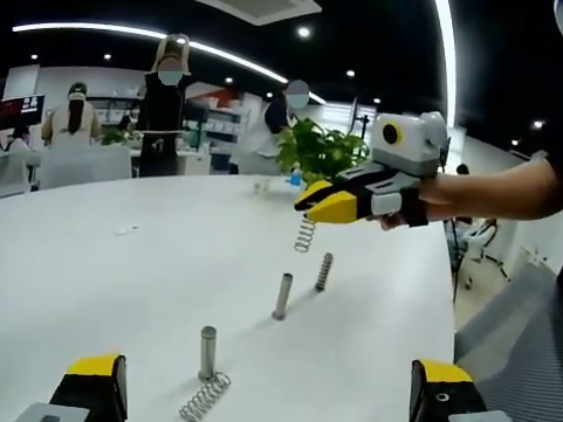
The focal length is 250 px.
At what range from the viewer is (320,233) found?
2.098 ft

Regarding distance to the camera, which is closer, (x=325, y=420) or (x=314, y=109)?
(x=325, y=420)

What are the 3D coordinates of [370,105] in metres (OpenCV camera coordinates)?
(1.872, -2.295, 4.718)

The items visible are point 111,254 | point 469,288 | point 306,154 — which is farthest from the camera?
point 469,288

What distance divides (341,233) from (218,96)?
5334mm

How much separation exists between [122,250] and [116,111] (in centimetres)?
491.2

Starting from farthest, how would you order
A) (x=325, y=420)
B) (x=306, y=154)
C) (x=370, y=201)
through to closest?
(x=306, y=154), (x=370, y=201), (x=325, y=420)

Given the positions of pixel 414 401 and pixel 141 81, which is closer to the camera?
pixel 414 401

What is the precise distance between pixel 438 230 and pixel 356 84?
4247 mm

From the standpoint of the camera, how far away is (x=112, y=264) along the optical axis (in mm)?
304

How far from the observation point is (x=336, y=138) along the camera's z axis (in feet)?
2.867

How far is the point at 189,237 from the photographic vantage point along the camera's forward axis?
0.455 metres

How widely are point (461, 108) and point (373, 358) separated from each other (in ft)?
16.245

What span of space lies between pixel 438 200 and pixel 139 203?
2.260ft

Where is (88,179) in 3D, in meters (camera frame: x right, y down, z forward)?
(-0.834, -0.174, 0.837)

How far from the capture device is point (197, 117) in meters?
3.782

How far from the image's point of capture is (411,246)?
693 mm

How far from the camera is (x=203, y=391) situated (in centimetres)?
15.1

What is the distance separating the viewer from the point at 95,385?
0.170 ft

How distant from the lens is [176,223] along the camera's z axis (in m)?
0.520

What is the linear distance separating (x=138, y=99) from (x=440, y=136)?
5.335 meters

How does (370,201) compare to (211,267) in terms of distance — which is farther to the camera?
(211,267)

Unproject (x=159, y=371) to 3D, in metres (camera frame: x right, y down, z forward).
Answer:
(-0.106, 0.135, 0.161)
